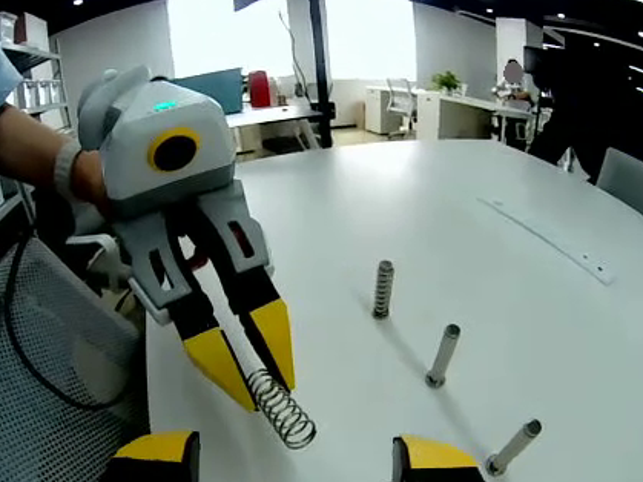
I want to know how far the surface at (x=86, y=221) is from the camera. Roughly is fine.
=> 1075 mm
For this image, determine the depth of the surface at (x=135, y=51). Roughly is fine.
=> 3283 mm
Give me the range from the camera to the surface at (x=100, y=316). Roughly is fine.
=> 251 mm
Looking at this photo, what's the depth of the surface at (x=273, y=181)? Roughly is fine.
=> 661 mm
The surface at (x=269, y=172) is how far from the camera? Roughly is fine.
=> 717 mm
Identify the one closer to the camera: the surface at (x=501, y=258) or the surface at (x=387, y=209).
=> the surface at (x=501, y=258)
Let me check the distance from the surface at (x=86, y=221) to the surface at (x=100, y=316). Roughly is fine.
=> 1117 mm
